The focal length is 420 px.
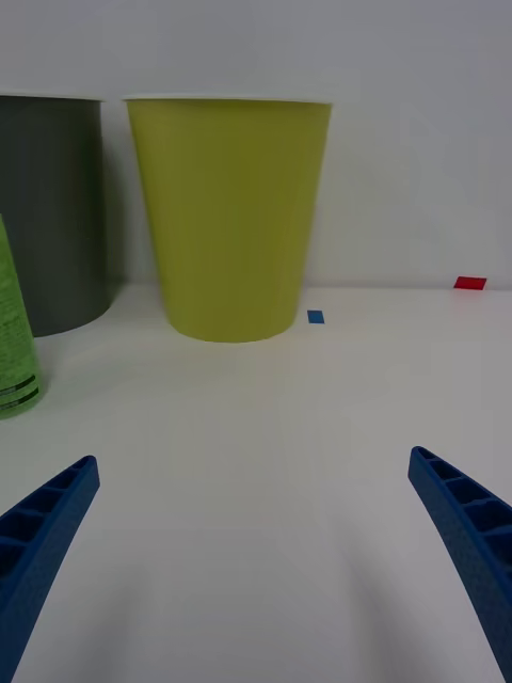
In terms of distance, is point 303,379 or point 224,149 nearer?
point 224,149

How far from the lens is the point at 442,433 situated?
33.0cm

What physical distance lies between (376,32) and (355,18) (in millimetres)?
27

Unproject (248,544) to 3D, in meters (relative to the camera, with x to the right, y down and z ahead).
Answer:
(-0.004, 0.116, 0.239)

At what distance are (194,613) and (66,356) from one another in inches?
11.34

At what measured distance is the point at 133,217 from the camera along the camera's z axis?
0.551m

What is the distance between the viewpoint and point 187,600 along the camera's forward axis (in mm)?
211

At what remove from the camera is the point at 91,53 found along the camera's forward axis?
0.458 meters

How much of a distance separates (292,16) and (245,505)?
19.40 inches

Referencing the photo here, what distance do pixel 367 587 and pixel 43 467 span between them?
219 mm

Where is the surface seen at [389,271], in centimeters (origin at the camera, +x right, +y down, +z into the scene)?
(19.6, -10.3, 60.5)

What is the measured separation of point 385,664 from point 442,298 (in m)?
0.488

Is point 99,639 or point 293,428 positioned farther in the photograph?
point 293,428

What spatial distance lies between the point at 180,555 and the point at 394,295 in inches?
18.35

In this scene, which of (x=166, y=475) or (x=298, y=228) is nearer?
(x=166, y=475)

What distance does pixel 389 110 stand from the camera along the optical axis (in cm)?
49.8

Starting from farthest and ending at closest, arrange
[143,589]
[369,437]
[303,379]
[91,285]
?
[91,285] → [303,379] → [369,437] → [143,589]

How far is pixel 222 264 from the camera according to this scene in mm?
403

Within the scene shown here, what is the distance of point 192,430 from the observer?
1.063ft

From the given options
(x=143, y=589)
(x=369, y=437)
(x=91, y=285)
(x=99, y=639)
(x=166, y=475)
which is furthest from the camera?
(x=91, y=285)

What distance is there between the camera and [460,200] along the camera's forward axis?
555mm

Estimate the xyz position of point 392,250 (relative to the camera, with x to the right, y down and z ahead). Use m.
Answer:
(0.194, -0.130, 0.589)

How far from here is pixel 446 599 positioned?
0.215 m
